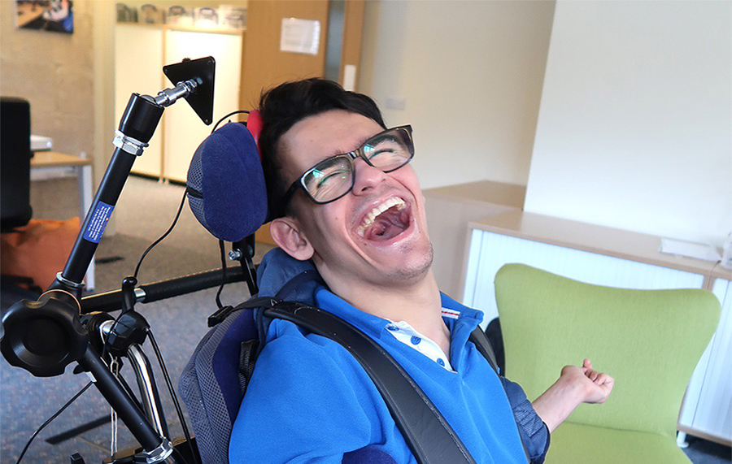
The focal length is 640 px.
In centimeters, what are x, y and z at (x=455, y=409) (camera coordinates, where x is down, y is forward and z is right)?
(28, 101, 14)

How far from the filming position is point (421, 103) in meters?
4.94

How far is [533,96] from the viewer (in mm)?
4473

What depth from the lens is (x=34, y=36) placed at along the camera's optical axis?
4.34 metres

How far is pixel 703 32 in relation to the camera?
258 cm

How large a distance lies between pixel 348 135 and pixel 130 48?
7644mm

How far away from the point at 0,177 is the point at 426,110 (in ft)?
9.73

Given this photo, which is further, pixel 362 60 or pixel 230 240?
pixel 362 60

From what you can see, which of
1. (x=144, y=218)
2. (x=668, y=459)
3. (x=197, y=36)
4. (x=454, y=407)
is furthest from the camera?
(x=197, y=36)

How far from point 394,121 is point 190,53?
345cm

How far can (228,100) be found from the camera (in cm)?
714

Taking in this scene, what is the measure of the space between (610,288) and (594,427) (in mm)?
414

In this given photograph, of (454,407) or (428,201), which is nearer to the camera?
(454,407)

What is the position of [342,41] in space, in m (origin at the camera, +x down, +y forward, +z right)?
(-1.44, 4.84, -0.18)

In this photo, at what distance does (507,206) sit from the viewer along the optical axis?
9.97ft

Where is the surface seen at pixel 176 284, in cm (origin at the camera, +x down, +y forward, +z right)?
(10, 121, -36)

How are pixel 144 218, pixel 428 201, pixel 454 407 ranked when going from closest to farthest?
pixel 454 407 → pixel 428 201 → pixel 144 218

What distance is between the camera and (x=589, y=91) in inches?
112

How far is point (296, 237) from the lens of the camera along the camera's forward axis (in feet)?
3.88

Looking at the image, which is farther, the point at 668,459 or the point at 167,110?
the point at 167,110

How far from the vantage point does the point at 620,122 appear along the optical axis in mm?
2801

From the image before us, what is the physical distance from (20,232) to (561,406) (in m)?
3.18

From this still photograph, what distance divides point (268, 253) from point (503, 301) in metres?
0.90
